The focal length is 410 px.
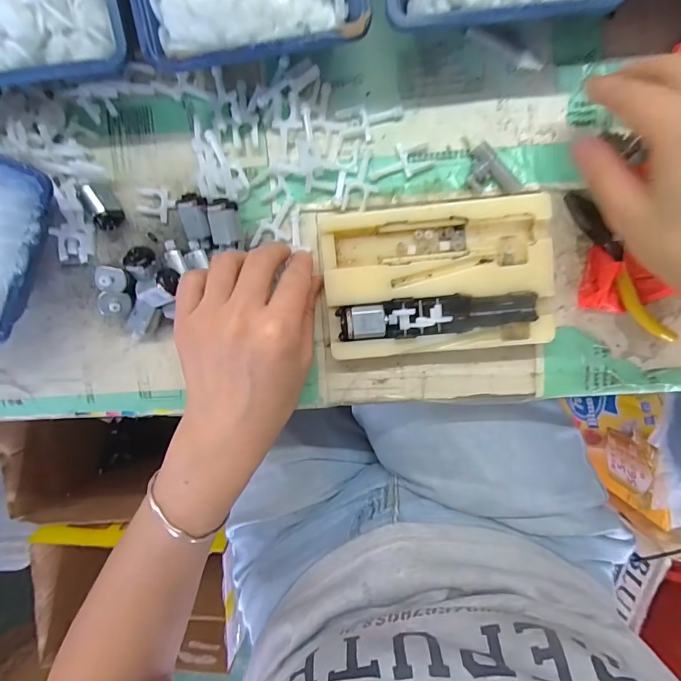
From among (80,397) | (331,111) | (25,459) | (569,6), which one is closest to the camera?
(569,6)

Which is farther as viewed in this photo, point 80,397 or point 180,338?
point 80,397

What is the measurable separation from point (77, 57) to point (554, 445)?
0.411 meters

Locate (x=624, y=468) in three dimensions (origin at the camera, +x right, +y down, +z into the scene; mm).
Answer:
(442, 200, 637)

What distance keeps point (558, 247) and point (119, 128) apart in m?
0.297

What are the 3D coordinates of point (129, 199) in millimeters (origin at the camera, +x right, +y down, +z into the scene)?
(-139, -93, 269)

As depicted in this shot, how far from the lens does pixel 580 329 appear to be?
0.888 ft

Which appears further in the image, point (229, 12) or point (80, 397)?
point (80, 397)

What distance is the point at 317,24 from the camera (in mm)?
222

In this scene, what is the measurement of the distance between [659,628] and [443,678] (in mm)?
889

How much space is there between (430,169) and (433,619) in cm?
27.5

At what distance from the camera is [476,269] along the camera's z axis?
24.8 cm

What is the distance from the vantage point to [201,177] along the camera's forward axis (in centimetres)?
25.4

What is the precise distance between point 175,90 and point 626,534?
1.608ft

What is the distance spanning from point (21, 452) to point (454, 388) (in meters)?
0.685

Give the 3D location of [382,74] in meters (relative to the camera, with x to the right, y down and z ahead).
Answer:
(0.026, -0.167, 0.256)

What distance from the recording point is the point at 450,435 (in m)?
0.316

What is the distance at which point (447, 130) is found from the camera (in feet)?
0.839

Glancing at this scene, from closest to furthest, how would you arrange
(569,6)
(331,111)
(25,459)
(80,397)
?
(569,6), (331,111), (80,397), (25,459)

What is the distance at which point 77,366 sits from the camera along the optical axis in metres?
0.286

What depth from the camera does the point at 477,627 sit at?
8.97 inches

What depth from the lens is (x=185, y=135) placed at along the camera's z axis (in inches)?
10.48

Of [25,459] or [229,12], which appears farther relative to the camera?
[25,459]
